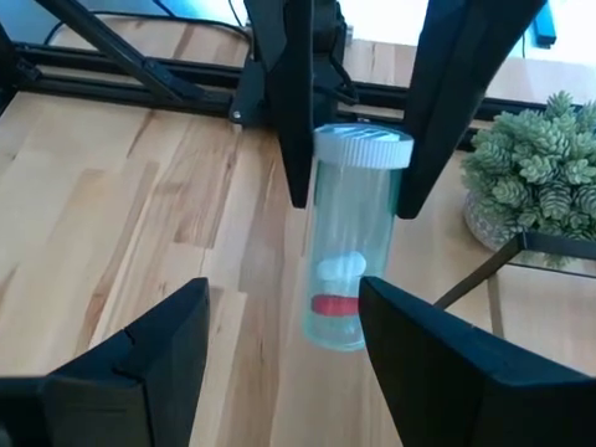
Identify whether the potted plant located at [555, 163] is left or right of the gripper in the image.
It's right for the potted plant located at [555, 163].
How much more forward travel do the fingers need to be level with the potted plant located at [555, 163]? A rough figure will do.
The potted plant located at [555, 163]: 8 inches.
